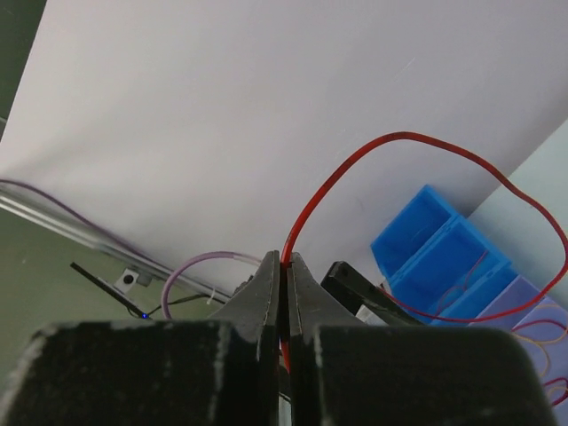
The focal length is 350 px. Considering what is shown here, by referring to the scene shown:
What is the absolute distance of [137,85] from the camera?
2.209 feet

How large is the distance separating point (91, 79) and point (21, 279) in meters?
0.543

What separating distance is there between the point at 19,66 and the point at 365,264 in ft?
2.882

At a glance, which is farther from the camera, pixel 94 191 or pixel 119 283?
pixel 119 283

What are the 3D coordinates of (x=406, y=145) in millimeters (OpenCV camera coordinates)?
(260, -152, 762)

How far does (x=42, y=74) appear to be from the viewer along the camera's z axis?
65.7 centimetres

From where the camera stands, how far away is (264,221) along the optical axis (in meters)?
0.833

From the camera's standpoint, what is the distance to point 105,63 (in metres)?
0.652

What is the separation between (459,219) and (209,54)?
57.2cm

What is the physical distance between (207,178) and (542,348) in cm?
68.8

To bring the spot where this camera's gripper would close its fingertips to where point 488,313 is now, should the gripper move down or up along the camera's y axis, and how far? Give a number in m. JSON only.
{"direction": "down", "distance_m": 0.147}

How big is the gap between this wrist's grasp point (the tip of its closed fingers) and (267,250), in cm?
73.0

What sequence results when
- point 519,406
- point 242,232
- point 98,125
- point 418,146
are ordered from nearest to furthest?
point 519,406 → point 98,125 → point 418,146 → point 242,232

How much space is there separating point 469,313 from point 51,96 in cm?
87.8

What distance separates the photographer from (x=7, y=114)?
2.290 feet

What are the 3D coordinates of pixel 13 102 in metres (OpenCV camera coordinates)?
(-0.543, -0.223, 0.680)

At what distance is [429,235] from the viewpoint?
33.71 inches

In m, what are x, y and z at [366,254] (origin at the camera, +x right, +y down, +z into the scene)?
(0.203, 0.101, 0.894)

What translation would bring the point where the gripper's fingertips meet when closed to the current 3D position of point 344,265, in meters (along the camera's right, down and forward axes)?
(0.059, 0.035, 0.205)

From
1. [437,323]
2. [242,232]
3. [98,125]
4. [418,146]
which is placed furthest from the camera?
[242,232]

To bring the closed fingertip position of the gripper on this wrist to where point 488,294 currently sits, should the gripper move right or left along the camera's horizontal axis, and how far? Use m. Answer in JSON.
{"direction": "right", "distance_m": 0.331}

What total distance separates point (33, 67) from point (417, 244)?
0.909m

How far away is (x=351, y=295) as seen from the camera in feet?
1.145

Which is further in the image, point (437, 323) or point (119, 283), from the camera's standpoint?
point (119, 283)

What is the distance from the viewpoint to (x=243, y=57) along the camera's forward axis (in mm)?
659

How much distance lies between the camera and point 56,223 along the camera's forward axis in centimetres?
77.8
